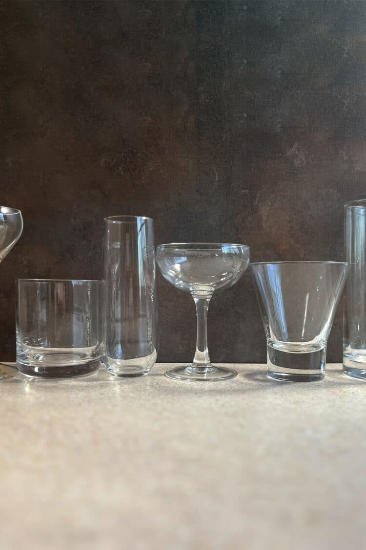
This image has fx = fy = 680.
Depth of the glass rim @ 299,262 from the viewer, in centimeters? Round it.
63 cm
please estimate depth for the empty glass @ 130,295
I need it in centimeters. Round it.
66 cm
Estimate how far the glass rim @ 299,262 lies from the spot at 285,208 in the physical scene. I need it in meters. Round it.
0.12 m
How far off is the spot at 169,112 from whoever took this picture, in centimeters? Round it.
74 cm
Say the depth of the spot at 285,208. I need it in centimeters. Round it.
73 cm
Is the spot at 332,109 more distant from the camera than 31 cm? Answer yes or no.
Yes
